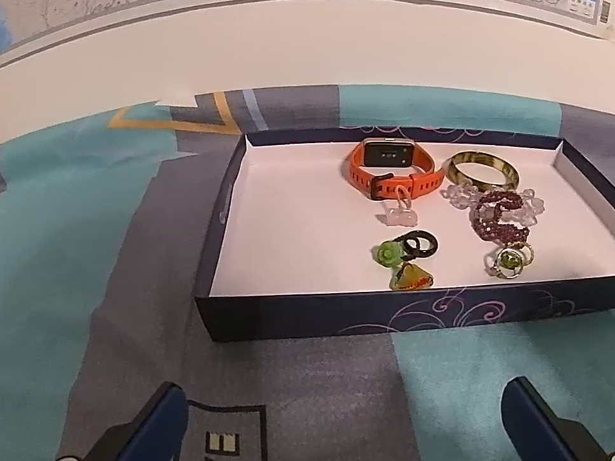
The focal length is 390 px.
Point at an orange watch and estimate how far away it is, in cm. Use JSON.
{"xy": [373, 151], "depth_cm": 30.3}
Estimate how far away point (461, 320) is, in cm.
19.2
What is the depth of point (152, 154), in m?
0.362
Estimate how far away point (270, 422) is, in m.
0.159
